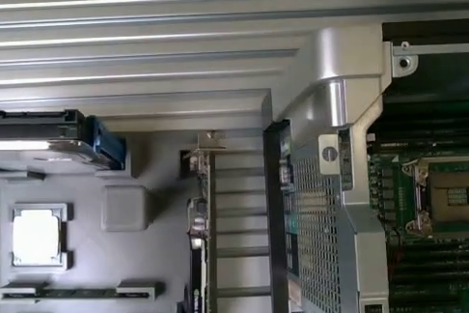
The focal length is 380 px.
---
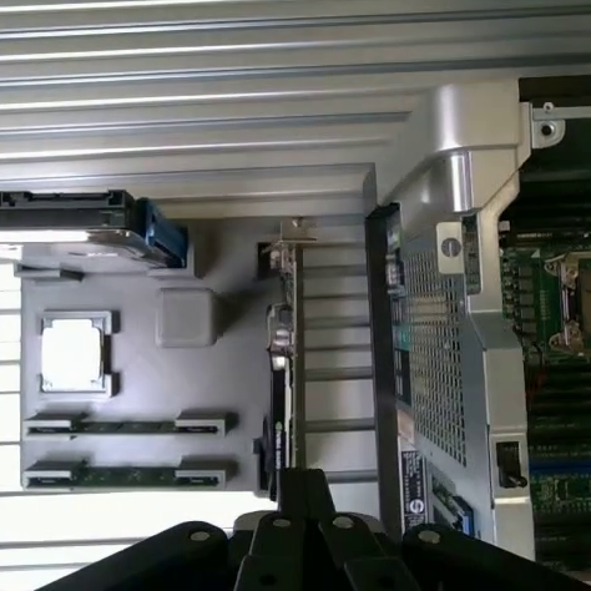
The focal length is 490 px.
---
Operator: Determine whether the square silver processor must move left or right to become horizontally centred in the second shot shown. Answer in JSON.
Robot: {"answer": "right"}
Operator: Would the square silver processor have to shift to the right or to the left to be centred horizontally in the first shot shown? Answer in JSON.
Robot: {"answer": "right"}
